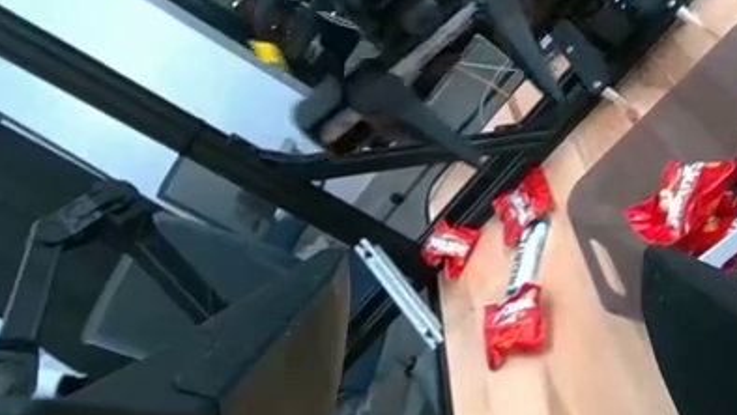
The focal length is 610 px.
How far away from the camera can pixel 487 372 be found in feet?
1.893

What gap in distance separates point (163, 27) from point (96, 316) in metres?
2.216

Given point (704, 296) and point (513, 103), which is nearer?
point (704, 296)

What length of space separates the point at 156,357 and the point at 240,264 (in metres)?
2.042

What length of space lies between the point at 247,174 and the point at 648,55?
446 millimetres

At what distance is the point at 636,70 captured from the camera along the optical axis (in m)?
0.594

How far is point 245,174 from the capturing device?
0.686m

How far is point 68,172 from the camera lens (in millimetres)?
2440

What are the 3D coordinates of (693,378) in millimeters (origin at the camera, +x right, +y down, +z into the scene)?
(47, 25, 84)

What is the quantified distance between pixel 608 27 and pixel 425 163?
245 millimetres

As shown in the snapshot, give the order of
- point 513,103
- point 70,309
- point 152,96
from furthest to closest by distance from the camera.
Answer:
point 70,309, point 513,103, point 152,96

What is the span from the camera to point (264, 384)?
0.072 meters

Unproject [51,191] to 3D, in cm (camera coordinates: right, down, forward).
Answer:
(-114.1, -6.4, 235.3)

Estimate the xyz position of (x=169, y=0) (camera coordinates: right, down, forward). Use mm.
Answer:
(-1113, -1171, 3502)

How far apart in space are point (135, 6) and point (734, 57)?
3.579 m

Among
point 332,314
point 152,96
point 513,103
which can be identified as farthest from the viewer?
point 513,103

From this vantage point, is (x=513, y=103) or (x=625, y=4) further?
(x=513, y=103)

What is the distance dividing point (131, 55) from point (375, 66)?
347.8 cm

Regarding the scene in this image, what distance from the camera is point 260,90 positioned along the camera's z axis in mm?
3701

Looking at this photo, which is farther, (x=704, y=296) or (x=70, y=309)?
(x=70, y=309)

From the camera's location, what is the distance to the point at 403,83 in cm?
33.7

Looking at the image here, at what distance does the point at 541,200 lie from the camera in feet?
2.050

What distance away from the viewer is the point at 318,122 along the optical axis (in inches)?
13.48
